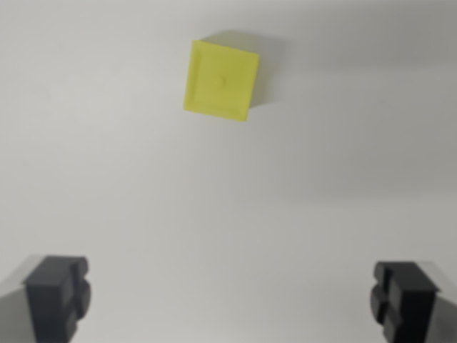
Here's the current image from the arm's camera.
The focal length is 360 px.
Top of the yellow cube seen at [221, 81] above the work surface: 5.4 centimetres.
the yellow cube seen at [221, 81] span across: 5.2 centimetres.
